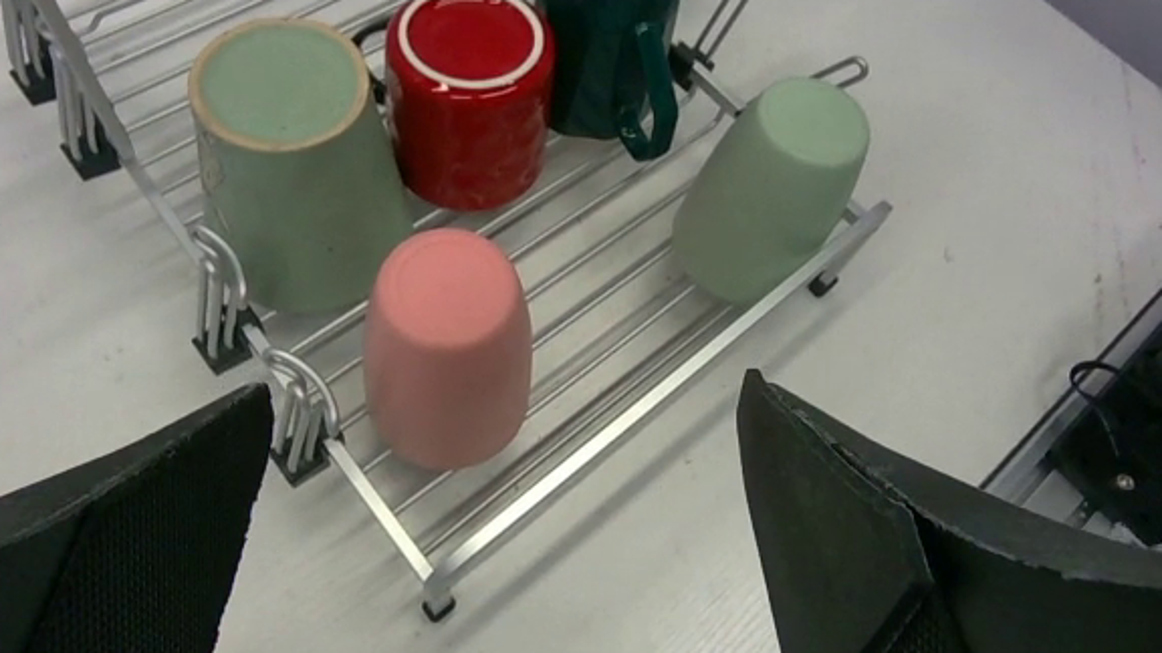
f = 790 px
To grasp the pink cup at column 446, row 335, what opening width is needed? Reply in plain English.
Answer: Looks like 6.5 centimeters.
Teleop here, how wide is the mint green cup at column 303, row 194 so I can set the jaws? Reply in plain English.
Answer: 8.2 centimeters or so.
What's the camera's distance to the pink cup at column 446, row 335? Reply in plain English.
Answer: The pink cup at column 446, row 335 sits about 28.0 centimeters away.
